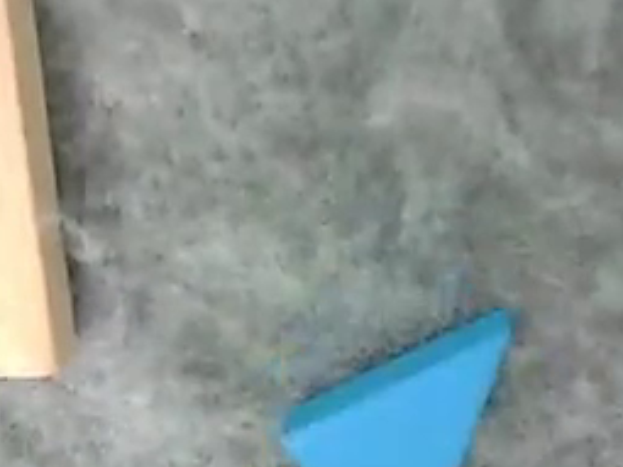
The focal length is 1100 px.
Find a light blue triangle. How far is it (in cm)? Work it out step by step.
Position in the image: (384, 441)
Opposite edges: (310, 401), (463, 459)
Span in the image = √((463 − 310)² + (459 − 401)²) = 164 px
Physical span ≈ 2.2 cm
Depth = focal length × physical span / span in the image = 1100 × 2.2 / 164 = 14.8 cm
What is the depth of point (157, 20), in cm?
13.1
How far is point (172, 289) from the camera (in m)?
0.147
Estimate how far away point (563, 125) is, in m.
0.134
